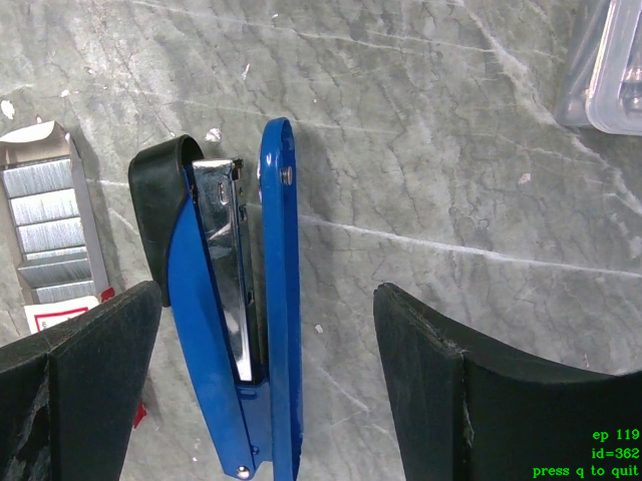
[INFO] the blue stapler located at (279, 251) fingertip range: 1.7 cm
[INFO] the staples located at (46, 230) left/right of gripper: Left
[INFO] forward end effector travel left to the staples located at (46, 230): 4.6 cm
